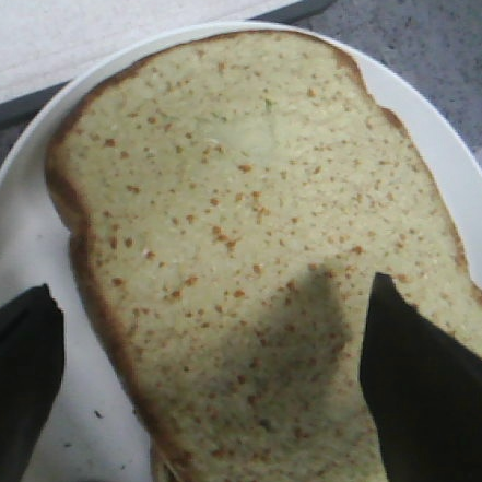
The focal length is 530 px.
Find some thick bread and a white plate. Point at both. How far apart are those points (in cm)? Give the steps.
Thick bread: pixel (235, 188), depth ~ 14.4 cm
White plate: pixel (20, 241), depth ~ 14.9 cm
Difference across the image ~ 6.1 cm
Depth difference = 14.9 - 14.4 = 0.5 cm
Straight-line distance = sqrt(difference across the image**2 + depth difference**2) = sqrt(6.1**2 + 0.5**2) = 6.1 cm
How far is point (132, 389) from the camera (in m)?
0.14
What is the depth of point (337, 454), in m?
0.14
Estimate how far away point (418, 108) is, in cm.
19.6
